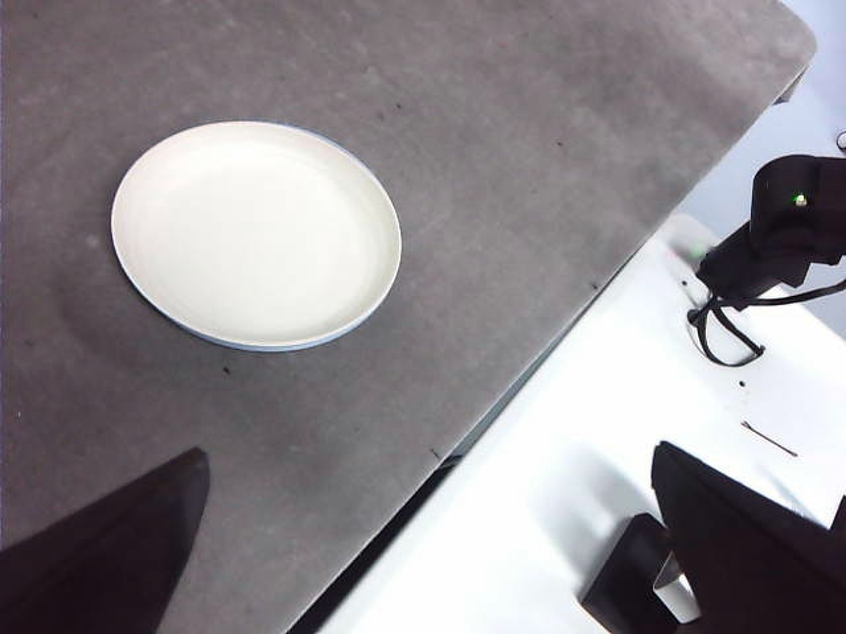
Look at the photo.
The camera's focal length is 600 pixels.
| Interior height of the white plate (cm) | 1.3 |
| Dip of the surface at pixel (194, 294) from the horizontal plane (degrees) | 4 |
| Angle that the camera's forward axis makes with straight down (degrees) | 29 |
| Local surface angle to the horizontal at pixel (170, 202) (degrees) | 20 |
